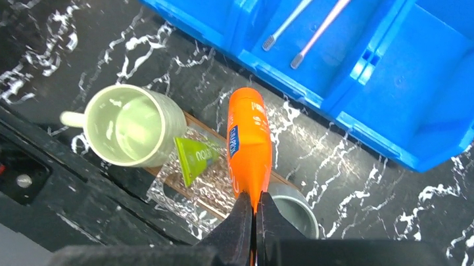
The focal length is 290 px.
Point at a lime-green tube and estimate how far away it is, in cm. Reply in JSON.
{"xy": [198, 155], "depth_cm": 28.9}
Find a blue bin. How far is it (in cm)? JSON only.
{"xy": [405, 71], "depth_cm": 43.0}
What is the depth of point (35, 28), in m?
0.420
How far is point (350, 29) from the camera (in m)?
0.426
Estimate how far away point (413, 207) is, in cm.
44.2
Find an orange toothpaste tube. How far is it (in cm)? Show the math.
Location: (250, 147)
Edges: (228, 150), (272, 149)
Size in the image = sqrt((272 - 228)^2 + (150 - 149)^2) = 44 px
Physical size ≈ 2.6 cm
Depth = focal length * physical size / size in the image = 290 * 2.6 / 44 = 17.1 cm
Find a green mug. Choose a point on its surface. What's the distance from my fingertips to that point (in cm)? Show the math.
Where the fingertips would meet: at (244, 194), depth ≈ 14.9 cm
Green mug: at (132, 121), depth ≈ 39.0 cm
Forward = object depth - fingertip depth = 39.0 - 14.9 = 24.1 cm
Right of the fingertips ≈ -16.7 cm
Down from the fingertips ≈ -7.2 cm
Total distance = sqrt(forward^2 + right^2 + down^2) = sqrt(24.1^2 + (-16.7)^2 + (-7.2)^2) = 30.2 cm
